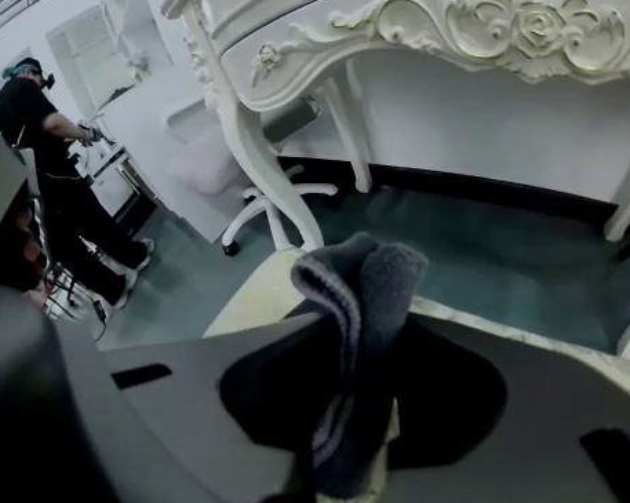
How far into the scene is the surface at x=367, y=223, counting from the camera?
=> About 76.0 cm.
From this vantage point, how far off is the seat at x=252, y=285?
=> About 18.8 cm.
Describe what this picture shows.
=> A gripper holds a folded dark grey cloth item in front of an ornate white table, while a person in black clothes stands in the background at the left.
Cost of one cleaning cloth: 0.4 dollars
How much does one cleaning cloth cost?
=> One cleaning cloth costs 0.4 dollars.
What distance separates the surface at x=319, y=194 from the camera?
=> About 96.6 cm.
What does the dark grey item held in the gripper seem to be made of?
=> Soft, fuzzy fabric
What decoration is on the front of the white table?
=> It has raised carved flowers and curling scrolls.
